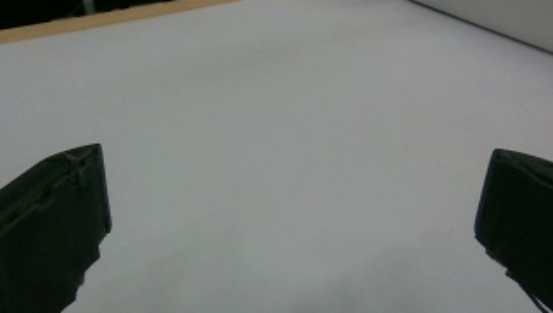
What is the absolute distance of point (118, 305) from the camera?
0.158 meters

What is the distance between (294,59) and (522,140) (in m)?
0.187

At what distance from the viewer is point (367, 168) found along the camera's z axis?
0.767ft

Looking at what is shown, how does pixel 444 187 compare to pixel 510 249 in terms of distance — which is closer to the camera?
pixel 510 249

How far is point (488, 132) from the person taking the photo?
26.9cm

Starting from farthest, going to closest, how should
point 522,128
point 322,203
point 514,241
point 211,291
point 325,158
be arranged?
1. point 522,128
2. point 325,158
3. point 322,203
4. point 211,291
5. point 514,241

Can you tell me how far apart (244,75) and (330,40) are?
112mm

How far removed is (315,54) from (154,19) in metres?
0.185

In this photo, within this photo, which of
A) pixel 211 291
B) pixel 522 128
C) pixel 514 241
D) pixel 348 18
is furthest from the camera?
pixel 348 18

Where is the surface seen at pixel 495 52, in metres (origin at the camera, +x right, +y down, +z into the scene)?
(0.211, -0.101, 0.370)

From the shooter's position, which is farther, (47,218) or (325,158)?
(325,158)

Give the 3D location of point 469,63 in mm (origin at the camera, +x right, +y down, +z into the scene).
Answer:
(177, -86, 351)

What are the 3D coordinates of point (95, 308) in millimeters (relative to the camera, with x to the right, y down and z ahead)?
(-77, 65, 156)

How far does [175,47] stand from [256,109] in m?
0.130

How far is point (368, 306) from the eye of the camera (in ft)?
0.542

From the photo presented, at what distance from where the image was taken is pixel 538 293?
78 millimetres

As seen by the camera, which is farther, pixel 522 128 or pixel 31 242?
pixel 522 128

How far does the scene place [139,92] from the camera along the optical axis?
28.7 centimetres

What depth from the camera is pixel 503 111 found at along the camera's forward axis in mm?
291

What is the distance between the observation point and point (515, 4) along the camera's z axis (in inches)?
14.90

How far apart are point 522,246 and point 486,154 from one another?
191 mm

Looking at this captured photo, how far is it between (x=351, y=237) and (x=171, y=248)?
90 mm

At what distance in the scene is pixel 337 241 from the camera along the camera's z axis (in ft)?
0.625
